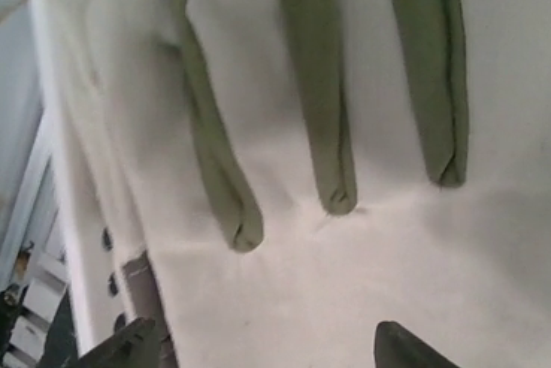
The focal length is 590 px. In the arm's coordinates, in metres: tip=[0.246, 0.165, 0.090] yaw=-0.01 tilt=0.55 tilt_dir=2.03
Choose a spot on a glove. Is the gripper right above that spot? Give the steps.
Glove: at (371, 270)
Going straight down, the gripper lands at: (306, 266)
Gap right in the image ≈ 0.021 m
Gap up in the image ≈ 0.000 m
Image right, in the arm's axes = (cos(yaw), sin(yaw)) = (cos(-0.01), sin(-0.01)) = (1.000, -0.010)
Image up, in the arm's axes = (-sin(yaw), cos(yaw)) = (0.010, 1.000)
Move = gap right * image right + gap up * image up = 0.021 * (1.000, -0.010) + 0.000 * (0.010, 1.000) = (0.021, 0.000) m
New position = tip + move = (0.246, 0.165) + (0.021, 0.000) = (0.267, 0.165) m
Length of the move = sqrt(0.021^2 + 0.000^2) = 0.021 m
Lined up (within 0.02 m)? 0.021 >= 0.02, so no
